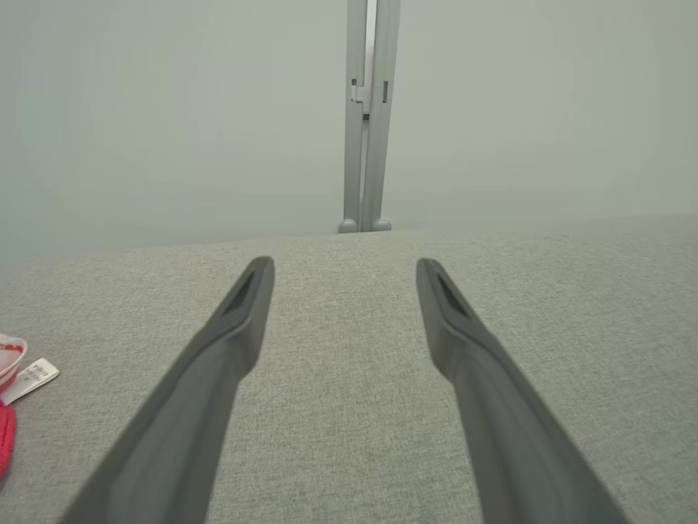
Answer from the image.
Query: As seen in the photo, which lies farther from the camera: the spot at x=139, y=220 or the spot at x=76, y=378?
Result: The spot at x=139, y=220.
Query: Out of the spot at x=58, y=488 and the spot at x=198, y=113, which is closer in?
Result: The spot at x=58, y=488.
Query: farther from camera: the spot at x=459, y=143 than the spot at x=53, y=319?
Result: Yes.
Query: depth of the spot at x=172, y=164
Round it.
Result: 59 cm.
